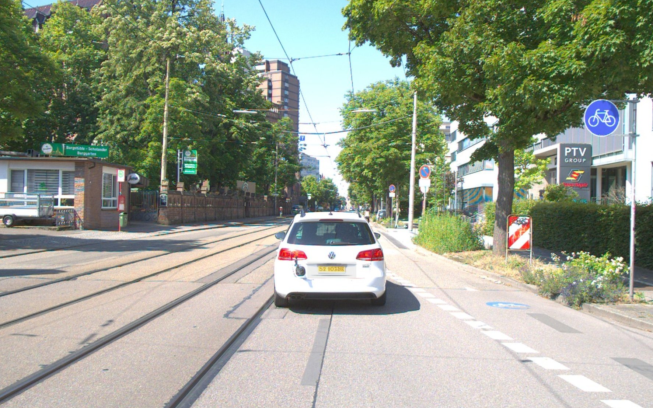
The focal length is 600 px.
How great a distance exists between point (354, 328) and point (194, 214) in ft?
134

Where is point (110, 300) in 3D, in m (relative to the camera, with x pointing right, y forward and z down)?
(-3.45, 9.54, 1.48)

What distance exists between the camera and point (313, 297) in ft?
26.4

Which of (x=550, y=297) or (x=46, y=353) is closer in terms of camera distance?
(x=46, y=353)

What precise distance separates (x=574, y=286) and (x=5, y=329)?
905 cm

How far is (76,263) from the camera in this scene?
15.4 m

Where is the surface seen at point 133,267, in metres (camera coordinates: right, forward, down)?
(-4.82, 14.90, 1.51)

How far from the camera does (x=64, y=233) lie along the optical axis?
2817cm

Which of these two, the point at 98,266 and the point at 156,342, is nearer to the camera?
the point at 156,342

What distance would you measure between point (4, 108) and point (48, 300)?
52.2 feet

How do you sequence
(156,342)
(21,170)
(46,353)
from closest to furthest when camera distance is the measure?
(46,353), (156,342), (21,170)

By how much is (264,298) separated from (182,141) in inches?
1515

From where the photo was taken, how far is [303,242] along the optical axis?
822 cm

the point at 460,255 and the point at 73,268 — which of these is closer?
the point at 73,268

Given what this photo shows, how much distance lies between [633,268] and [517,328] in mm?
9051

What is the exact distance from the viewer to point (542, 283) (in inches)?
451

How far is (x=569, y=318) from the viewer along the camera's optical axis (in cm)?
877

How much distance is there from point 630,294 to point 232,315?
23.4 feet

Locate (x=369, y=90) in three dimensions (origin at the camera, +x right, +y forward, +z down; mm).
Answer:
(4170, 58206, -10589)

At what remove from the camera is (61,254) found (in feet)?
60.3

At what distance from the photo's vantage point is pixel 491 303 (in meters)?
10.1

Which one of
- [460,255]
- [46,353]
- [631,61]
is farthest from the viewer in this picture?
[460,255]

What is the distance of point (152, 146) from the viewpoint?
4378cm
